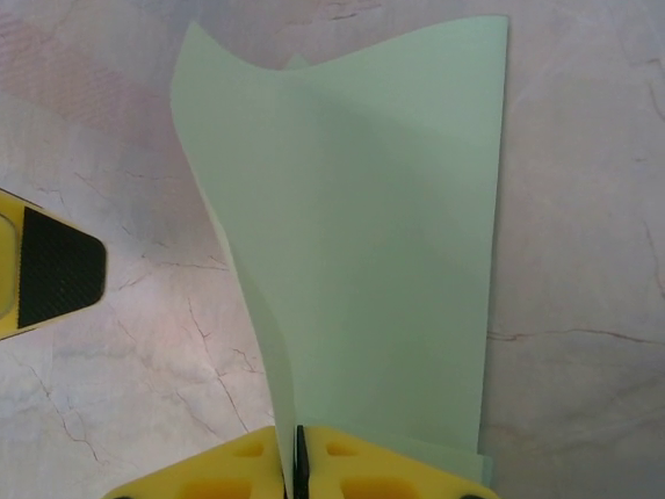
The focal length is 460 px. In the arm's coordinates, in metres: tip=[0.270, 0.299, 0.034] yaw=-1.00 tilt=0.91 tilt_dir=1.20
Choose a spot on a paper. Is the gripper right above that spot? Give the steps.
Paper: at (346, 171)
Where the gripper would land: (354, 437)
Gap right in the picture ≈ 0.002 m
Gap up in the picture ≈ 0.070 m
Picture right, in the arm's axes = (cos(yaw), sin(yaw)) = (cos(-1.00), sin(-1.00)) = (0.540, -0.841)
Picture up, in the arm's axes = (-sin(yaw), cos(yaw)) = (0.841, 0.540)
Move = gap right * picture right + gap up * picture up = 0.002 * (0.540, -0.841) + 0.070 * (0.841, 0.540) = (0.060, 0.036) m
Target = tip + move = (0.270, 0.299) + (0.060, 0.036) = (0.330, 0.335) m
Distance to move = sqrt(0.060^2 + 0.036^2) = 0.070 m
Lined up (within 0.02 m)? 0.070 >= 0.02, so no
